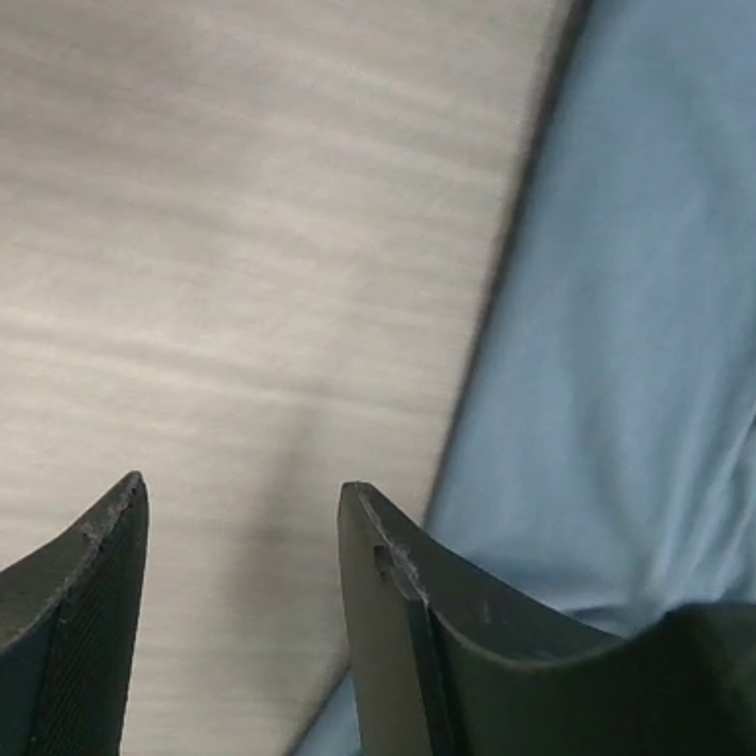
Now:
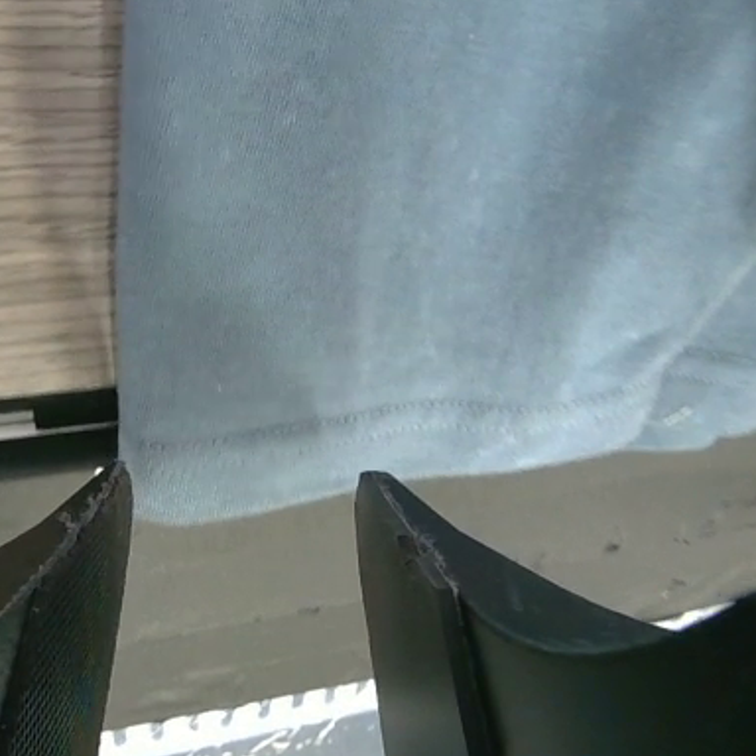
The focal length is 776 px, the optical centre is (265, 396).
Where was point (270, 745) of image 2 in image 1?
out of view
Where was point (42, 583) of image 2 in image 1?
on the gripper
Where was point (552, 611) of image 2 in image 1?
on the gripper
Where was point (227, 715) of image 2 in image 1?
out of view
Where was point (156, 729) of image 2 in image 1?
out of view
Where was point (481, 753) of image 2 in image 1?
on the gripper
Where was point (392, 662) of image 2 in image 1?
on the gripper
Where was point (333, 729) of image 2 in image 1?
out of view
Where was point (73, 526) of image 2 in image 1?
on the gripper
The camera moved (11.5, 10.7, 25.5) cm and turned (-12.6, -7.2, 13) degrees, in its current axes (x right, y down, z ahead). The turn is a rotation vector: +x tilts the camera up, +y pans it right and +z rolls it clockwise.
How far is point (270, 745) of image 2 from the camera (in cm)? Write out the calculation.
Match in image 1: out of view, so can't triangulate
Depth ≈ 25.9 cm
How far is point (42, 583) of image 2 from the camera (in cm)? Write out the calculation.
Match in image 1: it moves with the camera, so can't triangulate
Depth ≈ 9.1 cm
